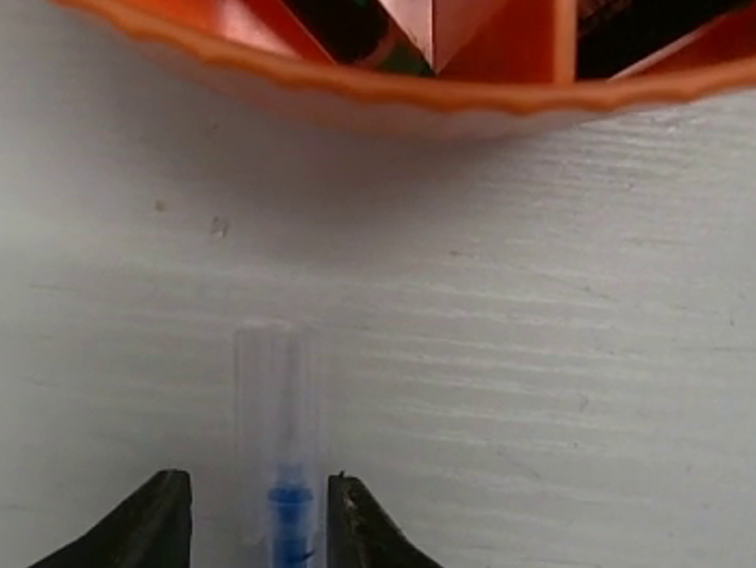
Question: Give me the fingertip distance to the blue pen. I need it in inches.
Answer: 1.0 in

